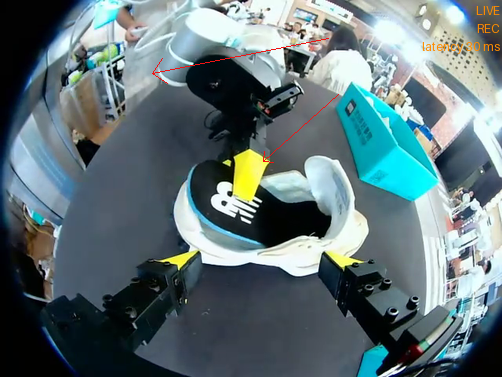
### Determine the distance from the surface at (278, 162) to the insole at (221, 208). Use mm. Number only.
223

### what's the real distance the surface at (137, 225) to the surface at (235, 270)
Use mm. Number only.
168

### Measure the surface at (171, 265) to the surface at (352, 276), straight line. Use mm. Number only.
95

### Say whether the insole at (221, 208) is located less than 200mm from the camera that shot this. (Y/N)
Y

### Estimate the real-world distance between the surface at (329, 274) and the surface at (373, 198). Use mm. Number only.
356

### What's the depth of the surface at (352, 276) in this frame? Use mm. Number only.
66

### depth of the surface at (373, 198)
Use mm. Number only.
351

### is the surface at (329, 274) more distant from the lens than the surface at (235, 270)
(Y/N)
N

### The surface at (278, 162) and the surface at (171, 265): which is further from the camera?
surface at (278, 162)

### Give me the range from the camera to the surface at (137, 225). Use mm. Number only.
199

